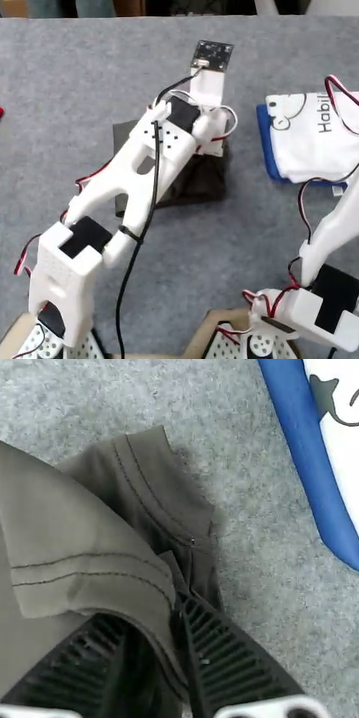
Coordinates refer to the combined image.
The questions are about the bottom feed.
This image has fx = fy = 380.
Out of the olive shirt seen at column 41, row 528 and the spot at column 230, row 670, closest to the camera is the spot at column 230, row 670.
Looking through the camera, the spot at column 333, row 405 is about 0.186 m away.
The 3D distance between the olive shirt seen at column 41, row 528 and the spot at column 18, row 406 comes to 0.108 m.
